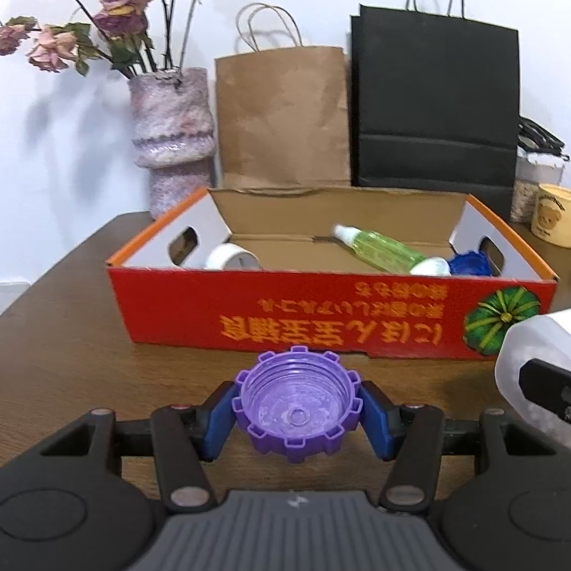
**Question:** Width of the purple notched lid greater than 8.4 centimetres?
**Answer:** no

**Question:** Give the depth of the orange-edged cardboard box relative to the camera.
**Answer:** 23.4 centimetres

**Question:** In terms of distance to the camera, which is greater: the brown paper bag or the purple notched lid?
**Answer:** the brown paper bag

